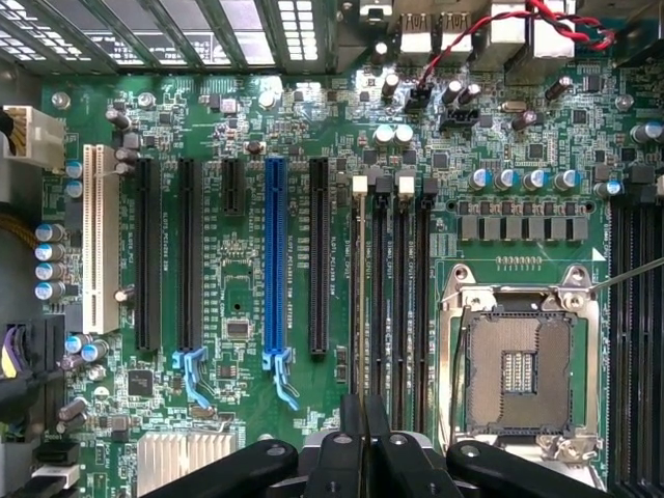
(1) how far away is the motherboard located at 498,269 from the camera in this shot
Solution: The photo places the motherboard located at 498,269 at a depth of 19.7 centimetres.
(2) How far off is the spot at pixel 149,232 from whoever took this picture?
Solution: The distance from the camera to the spot at pixel 149,232 is 19.5 centimetres.
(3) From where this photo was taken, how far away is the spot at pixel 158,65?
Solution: The spot at pixel 158,65 lies at roughly 19.2 centimetres from the camera.
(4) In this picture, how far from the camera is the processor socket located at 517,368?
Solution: The processor socket located at 517,368 lies at roughly 19.5 centimetres from the camera.
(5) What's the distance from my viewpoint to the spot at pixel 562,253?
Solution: The spot at pixel 562,253 lies at roughly 19.6 centimetres from the camera.
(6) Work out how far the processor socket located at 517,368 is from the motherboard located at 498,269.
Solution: As the crow flies, the processor socket located at 517,368 to the motherboard located at 498,269 is 4.9 centimetres.
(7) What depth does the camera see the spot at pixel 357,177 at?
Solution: The depth of the spot at pixel 357,177 is 18.0 centimetres.
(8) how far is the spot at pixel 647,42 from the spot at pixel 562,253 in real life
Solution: Taking depth into account, the spot at pixel 562,253 and the spot at pixel 647,42 are 9.8 centimetres apart.
